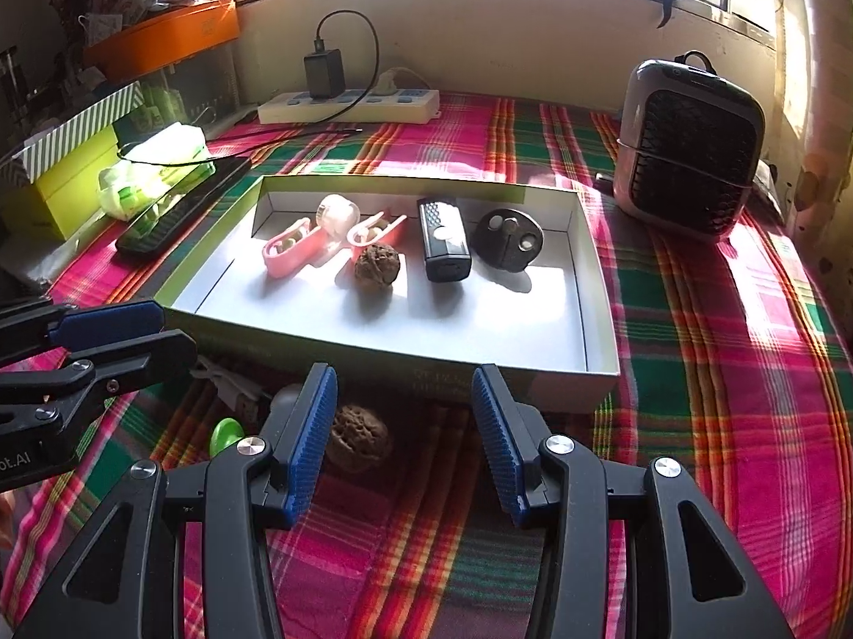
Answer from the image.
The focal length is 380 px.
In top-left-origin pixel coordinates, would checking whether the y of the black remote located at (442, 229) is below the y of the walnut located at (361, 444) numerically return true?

yes

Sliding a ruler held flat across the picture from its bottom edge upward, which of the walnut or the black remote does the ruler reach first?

the walnut

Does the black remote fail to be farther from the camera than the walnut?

no

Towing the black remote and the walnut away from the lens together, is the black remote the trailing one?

no

